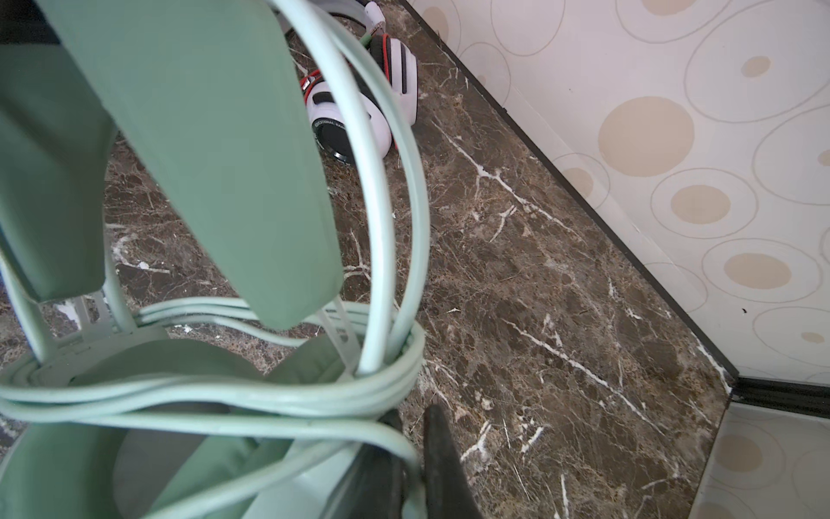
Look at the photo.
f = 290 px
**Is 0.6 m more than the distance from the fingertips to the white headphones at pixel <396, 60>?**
Yep

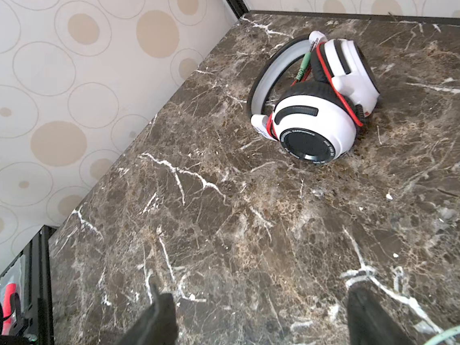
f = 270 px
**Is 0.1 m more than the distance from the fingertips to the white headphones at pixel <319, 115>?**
Nope

